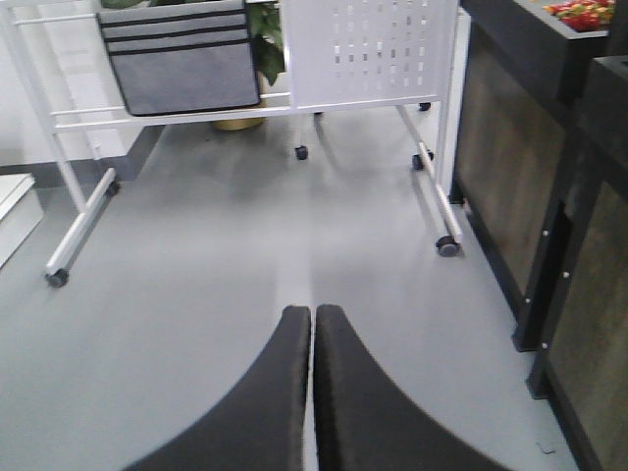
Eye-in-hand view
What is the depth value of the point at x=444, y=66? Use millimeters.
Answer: 1444
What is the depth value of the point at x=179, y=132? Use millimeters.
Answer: 2369
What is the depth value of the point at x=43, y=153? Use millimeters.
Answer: 1863
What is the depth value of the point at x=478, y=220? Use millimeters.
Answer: 1490
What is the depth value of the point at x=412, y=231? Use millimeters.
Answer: 1640
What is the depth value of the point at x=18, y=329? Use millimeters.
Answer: 1384
